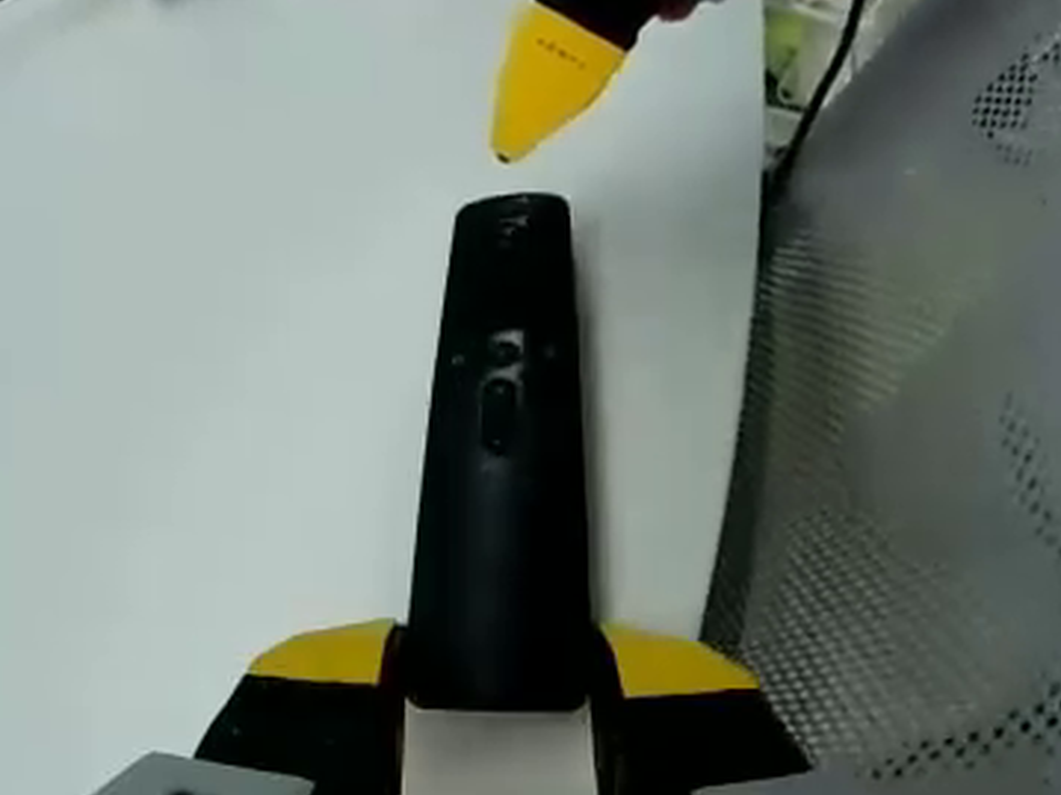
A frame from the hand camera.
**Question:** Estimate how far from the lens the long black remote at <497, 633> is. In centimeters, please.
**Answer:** about 10.3 cm

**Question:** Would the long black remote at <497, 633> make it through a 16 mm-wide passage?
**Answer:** no

